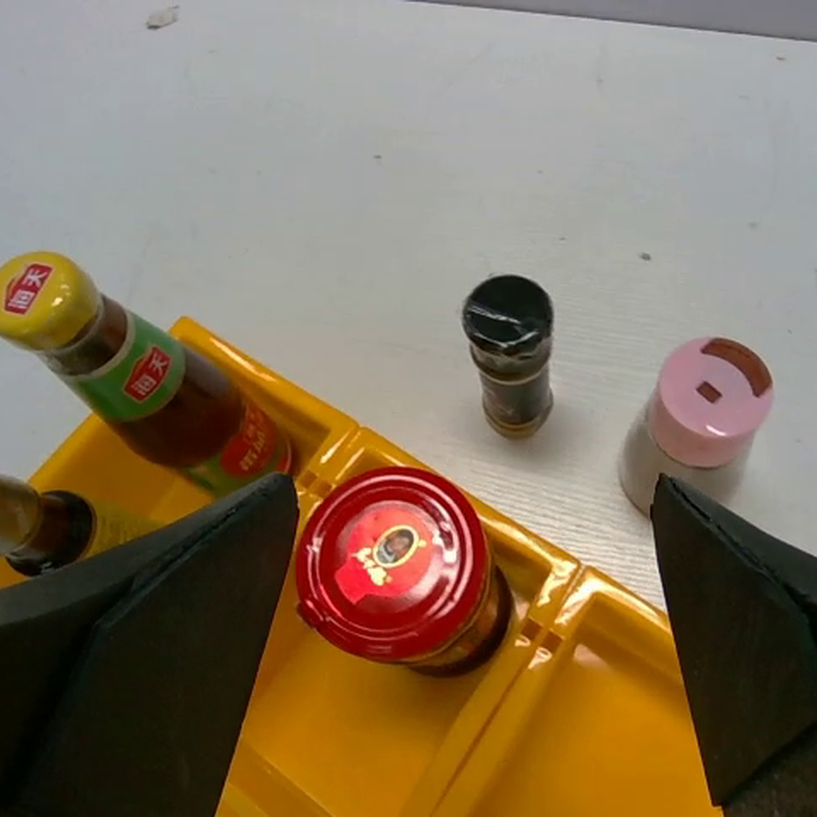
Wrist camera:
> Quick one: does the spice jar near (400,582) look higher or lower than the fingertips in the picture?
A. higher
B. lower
B.
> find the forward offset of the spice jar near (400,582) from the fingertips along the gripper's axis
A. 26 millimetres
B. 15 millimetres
B.
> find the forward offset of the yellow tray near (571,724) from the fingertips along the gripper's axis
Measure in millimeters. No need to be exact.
7 millimetres
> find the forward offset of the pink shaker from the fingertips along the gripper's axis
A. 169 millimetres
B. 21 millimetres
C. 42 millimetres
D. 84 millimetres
D.
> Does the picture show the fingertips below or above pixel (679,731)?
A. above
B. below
A.
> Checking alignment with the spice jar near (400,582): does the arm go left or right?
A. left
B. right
A.
